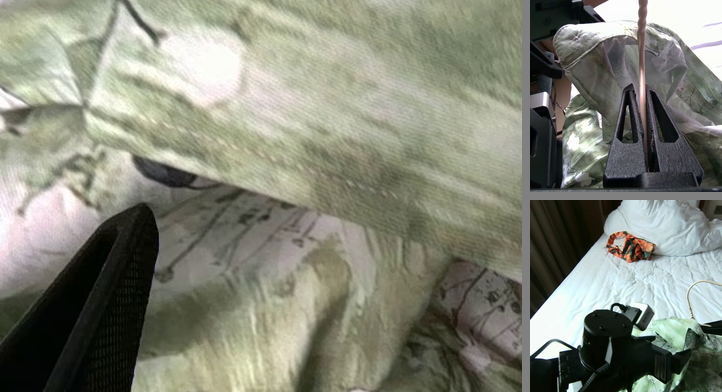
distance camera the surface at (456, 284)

~0.350 m

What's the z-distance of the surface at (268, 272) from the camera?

~0.222 m

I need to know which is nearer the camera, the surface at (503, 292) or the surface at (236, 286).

the surface at (236, 286)

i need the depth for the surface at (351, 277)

~0.216 m

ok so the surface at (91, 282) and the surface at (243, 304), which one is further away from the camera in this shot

the surface at (243, 304)

